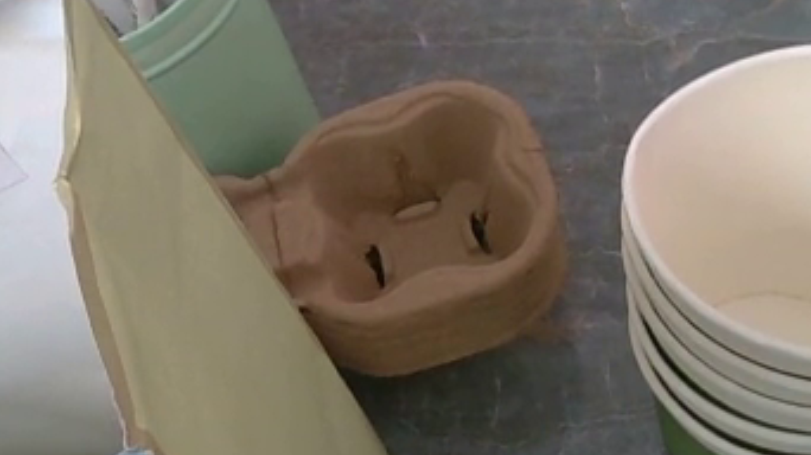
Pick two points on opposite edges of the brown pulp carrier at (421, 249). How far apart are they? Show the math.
Physical span ≈ 11.3 cm
Edges: (350, 110), (474, 353)
Span in pixels = √((474 − 350)² + (353 − 110)²) = 273 px
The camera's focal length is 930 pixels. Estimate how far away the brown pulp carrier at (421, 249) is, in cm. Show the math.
Distance = focal length × physical span ÷ span in pixels = 930 × 11.3 ÷ 273 = 38.5 cm
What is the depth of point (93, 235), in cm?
14.6
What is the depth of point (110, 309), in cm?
13.6
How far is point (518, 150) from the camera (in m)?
0.353
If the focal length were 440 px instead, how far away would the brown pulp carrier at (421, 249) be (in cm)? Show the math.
Distance = focal length × physical span ÷ span in pixels = 440 × 11.3 ÷ 273 = 18.2 cm
